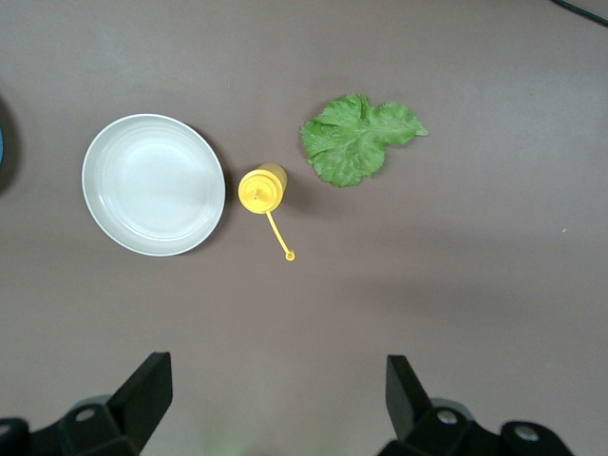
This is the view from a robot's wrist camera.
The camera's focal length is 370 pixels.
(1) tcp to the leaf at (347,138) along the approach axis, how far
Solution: Roughly 0.361 m
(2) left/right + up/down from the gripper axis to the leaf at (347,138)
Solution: Right 0.070 m / up 0.145 m
